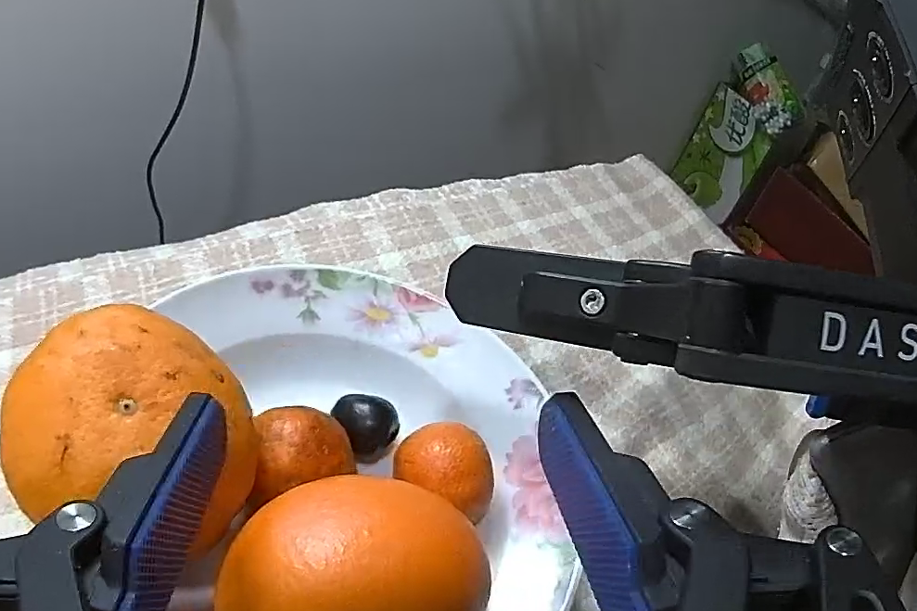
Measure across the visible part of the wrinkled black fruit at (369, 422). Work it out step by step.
Actual size ≈ 2.3 cm
Opposite edges: (352, 394), (385, 449)
Size in pixels = √((385 − 352)² + (449 − 394)²) = 64 px
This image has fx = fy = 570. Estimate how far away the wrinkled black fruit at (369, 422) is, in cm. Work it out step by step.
Distance = focal length × actual size ÷ size in pixels = 570 × 2.3 ÷ 64 = 20.5 cm
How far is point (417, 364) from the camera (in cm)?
22.1
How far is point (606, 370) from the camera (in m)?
0.263
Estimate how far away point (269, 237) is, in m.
0.286
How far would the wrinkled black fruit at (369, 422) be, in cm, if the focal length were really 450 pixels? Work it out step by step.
Distance = focal length × actual size ÷ size in pixels = 450 × 2.3 ÷ 64 = 16.2 cm
